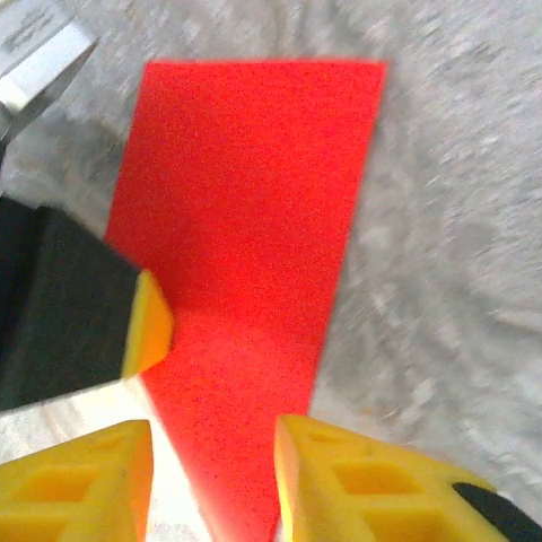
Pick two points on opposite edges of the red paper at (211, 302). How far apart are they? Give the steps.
Real size ~ 15.5 cm
Edge pixels: (177, 451), (266, 62)
Apparent size = sqrt((266 - 177)**2 + (451 - 62)**2) = 399 px
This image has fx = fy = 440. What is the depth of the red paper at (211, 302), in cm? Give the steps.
Depth = focal length * real size / apparent size = 440 * 15.5 / 399 = 17.1 cm
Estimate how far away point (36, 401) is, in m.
0.116
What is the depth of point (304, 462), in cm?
6.9
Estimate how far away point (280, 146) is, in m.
0.167
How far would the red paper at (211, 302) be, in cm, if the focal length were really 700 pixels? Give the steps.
Depth = focal length * real size / apparent size = 700 * 15.5 / 399 = 27.2 cm
